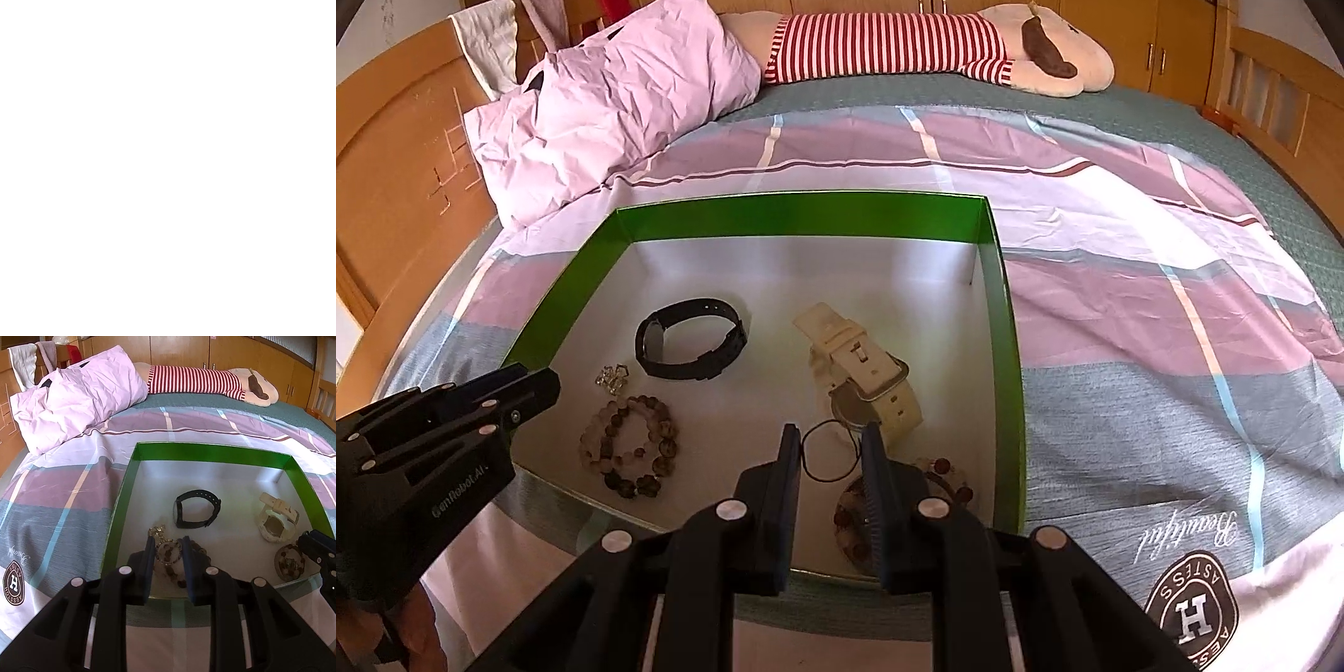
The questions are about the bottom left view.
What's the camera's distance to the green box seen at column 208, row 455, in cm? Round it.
24 cm
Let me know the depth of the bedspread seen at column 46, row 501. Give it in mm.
254 mm
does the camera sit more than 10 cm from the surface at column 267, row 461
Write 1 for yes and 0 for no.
1
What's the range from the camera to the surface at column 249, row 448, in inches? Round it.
9 in
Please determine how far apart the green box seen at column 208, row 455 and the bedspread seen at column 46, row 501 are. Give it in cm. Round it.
32 cm
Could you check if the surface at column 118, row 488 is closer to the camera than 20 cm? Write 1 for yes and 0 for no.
0
